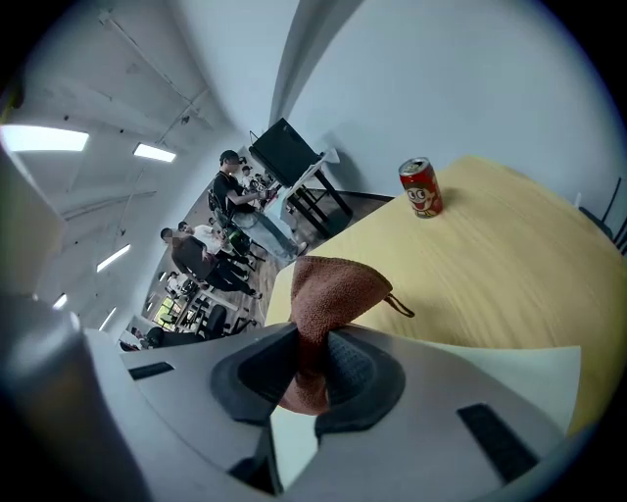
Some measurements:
### What's the depth of the spot at [350, 113] in this frame? Give it in millimetres. No need to be exact. Digits only.
837

### Where in the image do you see the cloth, and how far from the camera (in millimetres)?
[331, 290], 100 millimeters

### Find the depth of the spot at [370, 242]. Give it in millimetres. No need to be exact. Digits only.
273

### Distance of the can from camera < 80 millimeters? Write 1 for yes and 0 for no.
0

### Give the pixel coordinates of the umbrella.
No umbrella in view.

